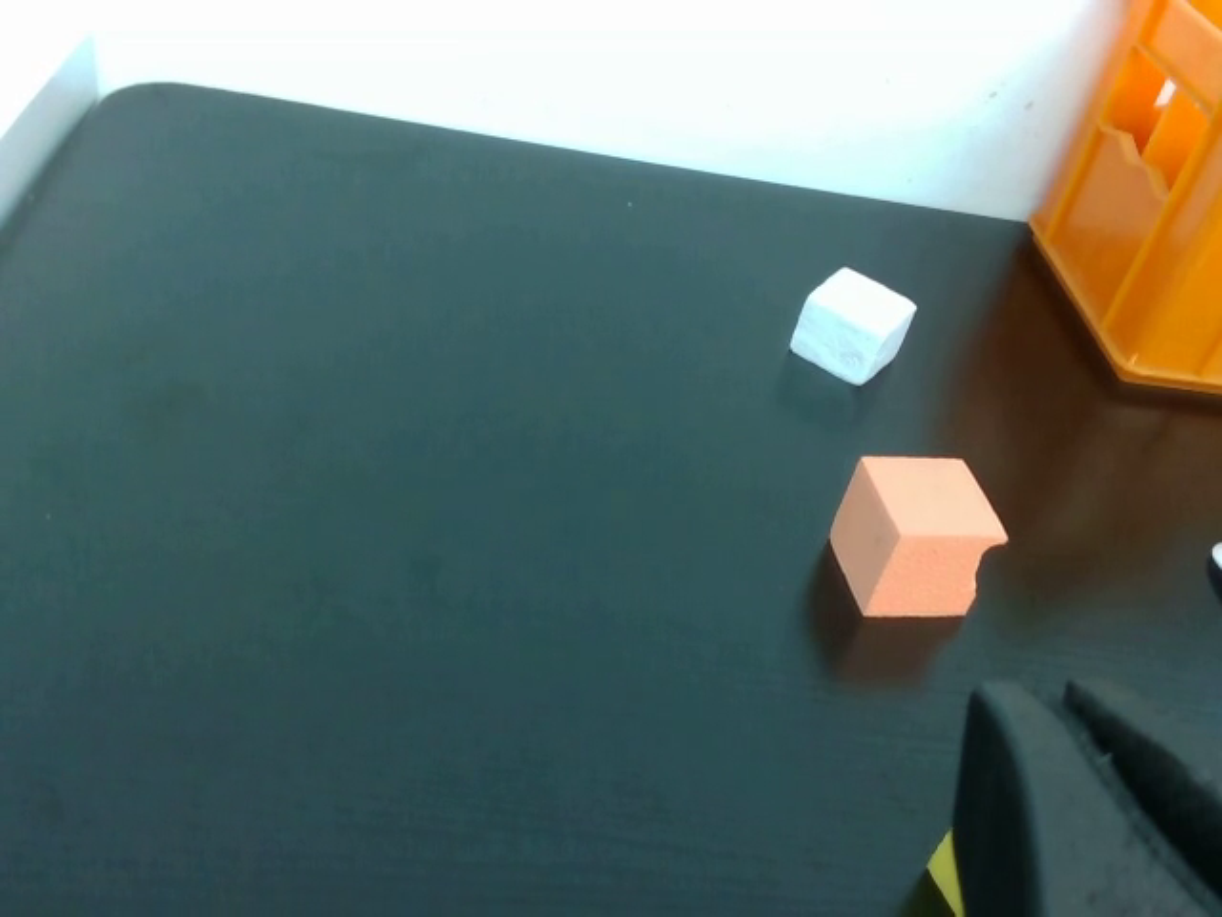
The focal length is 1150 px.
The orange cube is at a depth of 34.7 centimetres.
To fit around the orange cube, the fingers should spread 5.8 centimetres.
